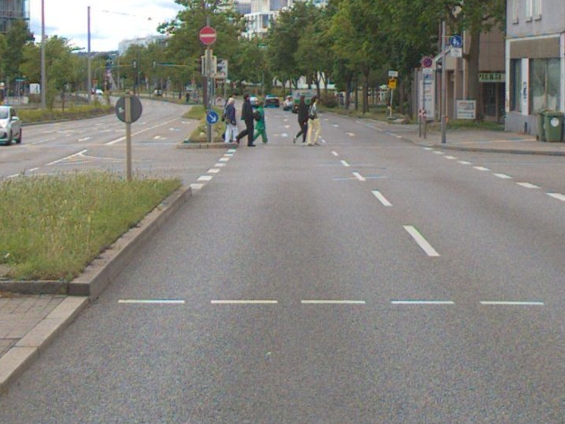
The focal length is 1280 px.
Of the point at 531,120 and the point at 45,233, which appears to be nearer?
the point at 45,233

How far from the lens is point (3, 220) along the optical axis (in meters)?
13.1

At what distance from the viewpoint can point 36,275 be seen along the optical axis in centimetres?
1002

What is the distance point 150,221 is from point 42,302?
15.9 feet

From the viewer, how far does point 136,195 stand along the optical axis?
16298 millimetres

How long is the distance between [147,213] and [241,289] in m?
4.52

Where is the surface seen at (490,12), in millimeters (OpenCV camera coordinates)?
(9953, -9120, 60696)

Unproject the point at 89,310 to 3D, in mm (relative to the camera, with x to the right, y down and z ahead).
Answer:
(-1408, 676, 9505)

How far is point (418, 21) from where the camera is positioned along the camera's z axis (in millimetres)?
68151

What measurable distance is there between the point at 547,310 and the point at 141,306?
3.04 m

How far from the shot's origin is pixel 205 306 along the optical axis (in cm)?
968

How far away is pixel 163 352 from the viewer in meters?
8.00

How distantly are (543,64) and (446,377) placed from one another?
41.4 metres

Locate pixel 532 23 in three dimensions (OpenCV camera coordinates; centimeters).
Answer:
(967, -694, 4893)

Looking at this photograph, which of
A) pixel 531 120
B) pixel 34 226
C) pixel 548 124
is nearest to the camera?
pixel 34 226

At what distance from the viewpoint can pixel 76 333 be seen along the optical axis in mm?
8609

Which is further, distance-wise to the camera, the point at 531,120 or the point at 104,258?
the point at 531,120

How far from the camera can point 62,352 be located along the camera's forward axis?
8006mm

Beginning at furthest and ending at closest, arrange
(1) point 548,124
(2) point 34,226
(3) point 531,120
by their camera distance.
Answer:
(3) point 531,120 → (1) point 548,124 → (2) point 34,226

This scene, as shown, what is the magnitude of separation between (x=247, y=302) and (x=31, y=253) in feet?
6.75

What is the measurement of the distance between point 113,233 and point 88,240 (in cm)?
68

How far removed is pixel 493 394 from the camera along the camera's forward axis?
6.94m
